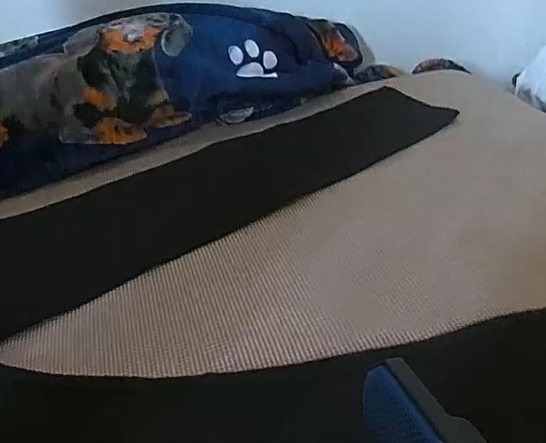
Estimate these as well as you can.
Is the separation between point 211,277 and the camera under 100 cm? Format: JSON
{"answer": true}
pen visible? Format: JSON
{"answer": false}
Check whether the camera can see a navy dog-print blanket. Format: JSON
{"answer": true}
